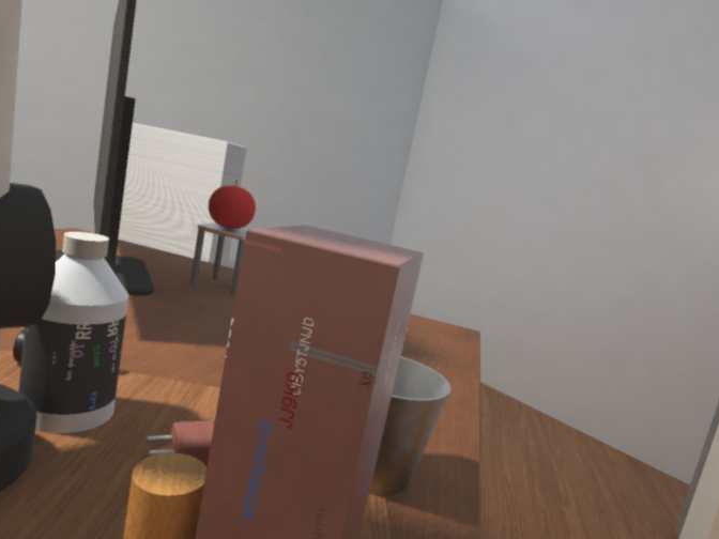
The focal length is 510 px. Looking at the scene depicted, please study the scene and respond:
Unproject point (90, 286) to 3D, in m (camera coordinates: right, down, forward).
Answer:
(-0.197, 0.012, 0.373)

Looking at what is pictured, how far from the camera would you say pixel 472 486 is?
1.406 feet

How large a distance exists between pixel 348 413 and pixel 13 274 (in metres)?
0.205

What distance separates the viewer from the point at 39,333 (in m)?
0.365

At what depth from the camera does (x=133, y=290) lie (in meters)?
0.744

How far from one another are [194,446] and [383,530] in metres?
0.144

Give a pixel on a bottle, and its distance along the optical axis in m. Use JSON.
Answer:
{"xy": [76, 341], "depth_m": 0.368}

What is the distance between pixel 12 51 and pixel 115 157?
261mm

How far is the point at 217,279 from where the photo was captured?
943 millimetres

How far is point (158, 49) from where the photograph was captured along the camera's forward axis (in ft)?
8.135

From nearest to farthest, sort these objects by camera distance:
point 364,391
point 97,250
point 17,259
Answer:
1. point 364,391
2. point 17,259
3. point 97,250

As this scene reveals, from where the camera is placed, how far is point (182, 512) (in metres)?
0.260

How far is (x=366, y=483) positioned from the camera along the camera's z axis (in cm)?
28.3

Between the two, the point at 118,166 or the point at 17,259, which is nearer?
the point at 17,259

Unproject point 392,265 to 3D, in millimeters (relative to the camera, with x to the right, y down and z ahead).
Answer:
(14, -2, 215)

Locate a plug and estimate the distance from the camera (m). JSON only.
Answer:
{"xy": [187, 440], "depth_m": 0.363}

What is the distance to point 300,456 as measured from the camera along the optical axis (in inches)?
9.28

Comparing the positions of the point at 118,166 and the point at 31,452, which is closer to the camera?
the point at 31,452

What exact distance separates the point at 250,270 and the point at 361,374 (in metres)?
0.068

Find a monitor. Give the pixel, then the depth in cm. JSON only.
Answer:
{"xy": [124, 266], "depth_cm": 85.8}
